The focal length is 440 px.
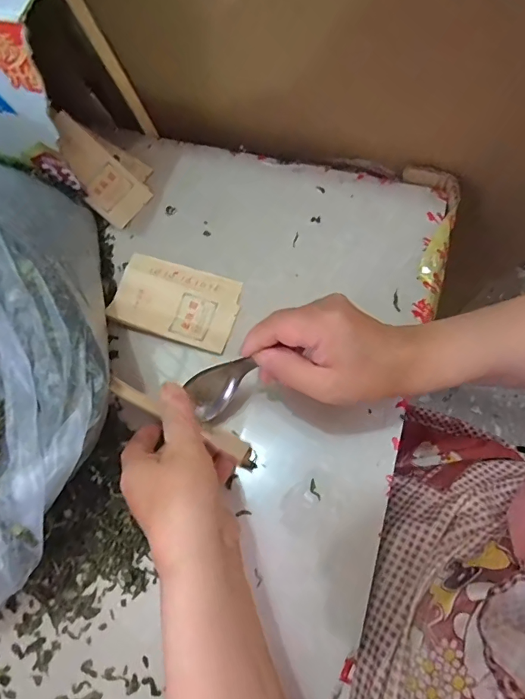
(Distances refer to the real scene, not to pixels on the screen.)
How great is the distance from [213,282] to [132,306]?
0.255 feet

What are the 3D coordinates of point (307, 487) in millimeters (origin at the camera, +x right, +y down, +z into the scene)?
(35, 109, 350)

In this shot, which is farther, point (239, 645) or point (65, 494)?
point (65, 494)

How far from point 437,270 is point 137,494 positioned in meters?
0.323

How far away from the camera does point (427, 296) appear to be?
404mm

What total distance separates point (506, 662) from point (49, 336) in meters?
0.309

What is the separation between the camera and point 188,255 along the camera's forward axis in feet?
1.429

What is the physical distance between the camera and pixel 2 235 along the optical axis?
28.7 cm

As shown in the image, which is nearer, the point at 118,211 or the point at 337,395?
the point at 337,395

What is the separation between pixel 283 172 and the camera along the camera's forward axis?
0.462 meters

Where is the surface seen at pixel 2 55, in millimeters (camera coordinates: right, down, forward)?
(-170, -192, 290)

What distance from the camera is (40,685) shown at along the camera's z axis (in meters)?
0.315

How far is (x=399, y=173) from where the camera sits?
0.451 m

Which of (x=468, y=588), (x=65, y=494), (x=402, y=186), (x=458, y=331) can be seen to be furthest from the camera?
(x=402, y=186)

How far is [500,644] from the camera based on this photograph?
0.729 feet

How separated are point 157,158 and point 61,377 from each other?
29.4 cm

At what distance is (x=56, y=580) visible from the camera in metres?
0.335

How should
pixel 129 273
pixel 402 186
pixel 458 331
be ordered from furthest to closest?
1. pixel 402 186
2. pixel 129 273
3. pixel 458 331

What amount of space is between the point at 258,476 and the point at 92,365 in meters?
0.155

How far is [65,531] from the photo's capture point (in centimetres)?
34.7

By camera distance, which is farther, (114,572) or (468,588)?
(114,572)

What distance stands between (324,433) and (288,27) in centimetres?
38.2

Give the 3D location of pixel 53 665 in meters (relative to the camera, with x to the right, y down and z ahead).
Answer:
(-0.150, 0.227, 0.318)
